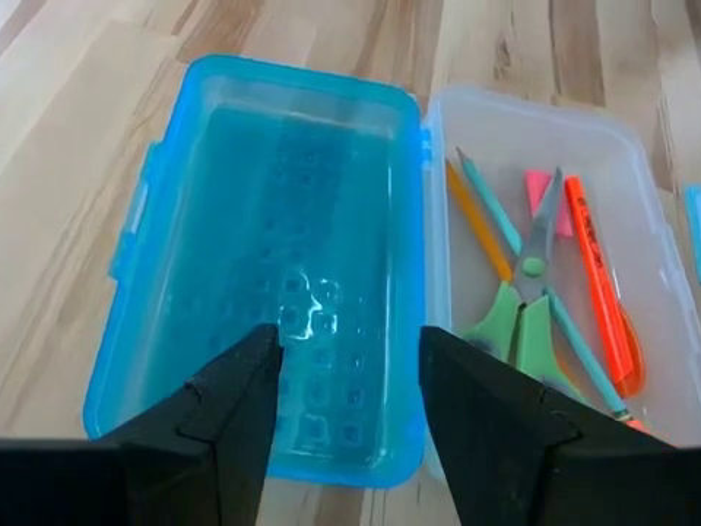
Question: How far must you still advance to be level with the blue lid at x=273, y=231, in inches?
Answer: roughly 6.1 inches

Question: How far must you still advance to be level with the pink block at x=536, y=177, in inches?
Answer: roughly 8.1 inches

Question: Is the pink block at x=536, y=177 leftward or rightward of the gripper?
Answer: right

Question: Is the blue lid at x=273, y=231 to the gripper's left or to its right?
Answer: left

